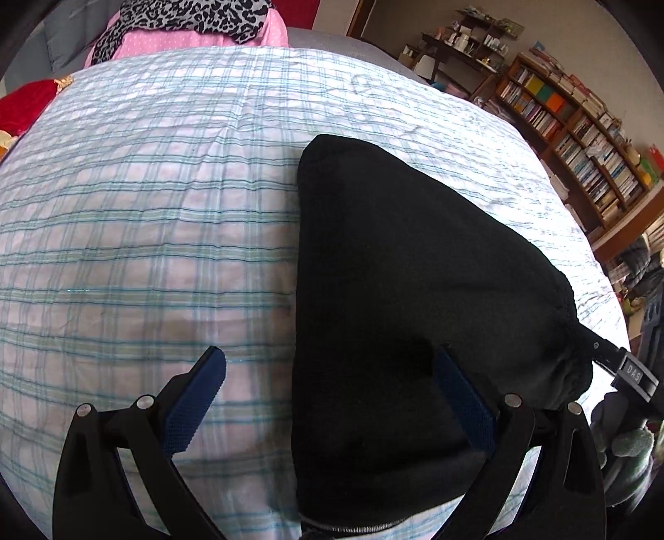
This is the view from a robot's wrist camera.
In this image, the depth of the surface at x=423, y=441 is roughly 3.8in.
In this image, the depth of the surface at x=426, y=148 is roughly 12.8in.
In this image, the depth of the surface at x=476, y=102 is roughly 69.8in.
